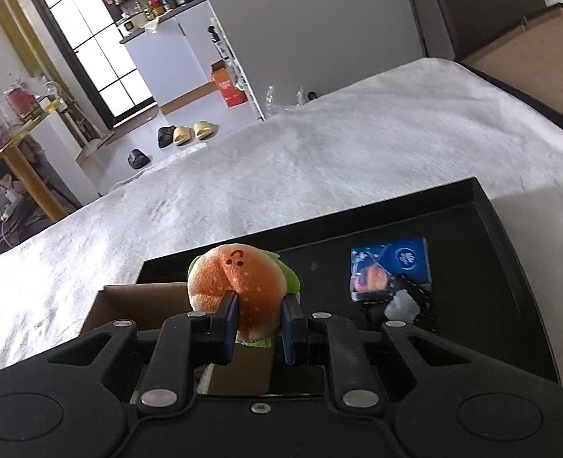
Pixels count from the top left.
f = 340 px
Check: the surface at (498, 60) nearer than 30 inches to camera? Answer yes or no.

Yes

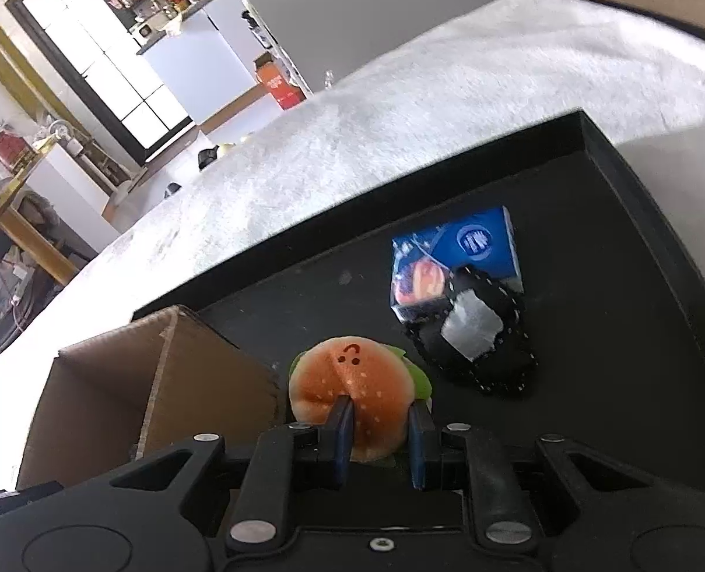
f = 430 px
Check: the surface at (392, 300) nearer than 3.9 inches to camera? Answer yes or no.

No

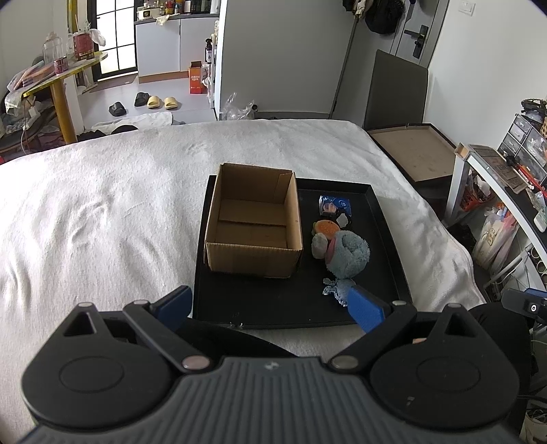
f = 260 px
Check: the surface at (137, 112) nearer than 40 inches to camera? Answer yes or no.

No

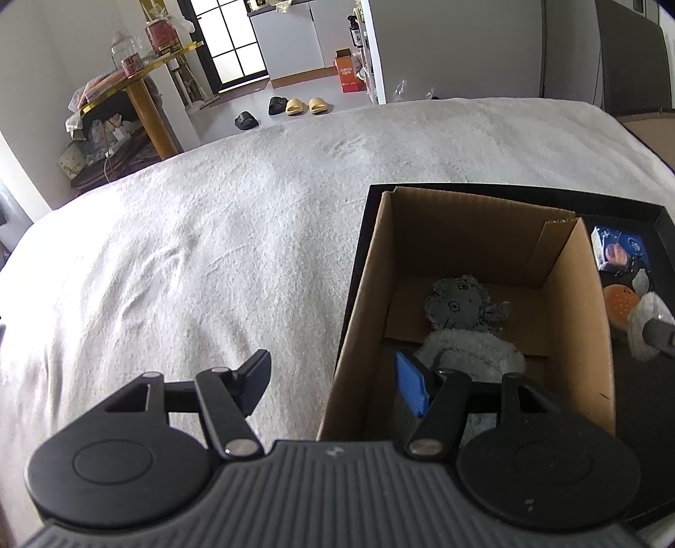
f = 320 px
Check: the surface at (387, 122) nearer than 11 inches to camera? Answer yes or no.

No

